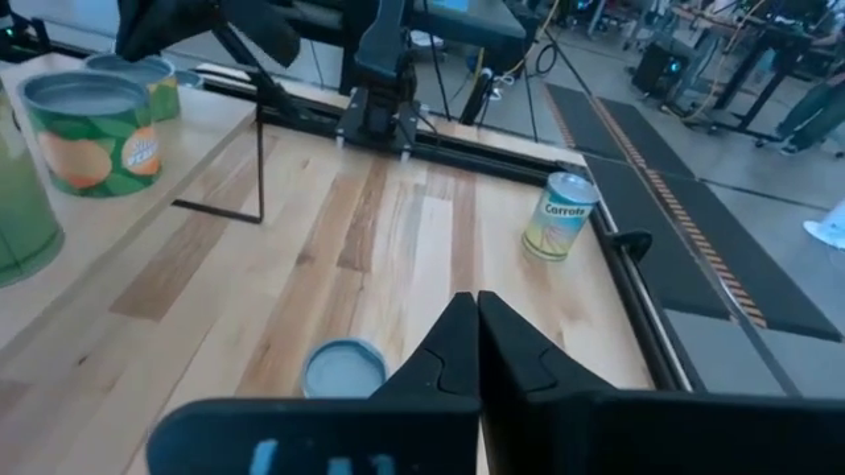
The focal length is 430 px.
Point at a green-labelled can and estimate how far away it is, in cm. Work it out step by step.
Location: (86, 104)
Opposite edges: (80, 71), (104, 197)
Apparent size = sqrt((104 - 80)^2 + (197 - 71)^2) = 128 px
Physical size ≈ 8.4 cm
Depth = focal length * physical size / apparent size = 430 * 8.4 / 128 = 28.2 cm
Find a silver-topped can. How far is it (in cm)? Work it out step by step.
Location: (571, 193)
Opposite edges: (539, 256), (578, 177)
Apparent size = sqrt((578 - 539)^2 + (256 - 177)^2) = 88 px
Physical size ≈ 11.6 cm
Depth = focal length * physical size / apparent size = 430 * 11.6 / 88 = 56.7 cm
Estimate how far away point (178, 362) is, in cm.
35.3
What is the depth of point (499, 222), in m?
0.626
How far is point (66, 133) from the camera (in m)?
0.244
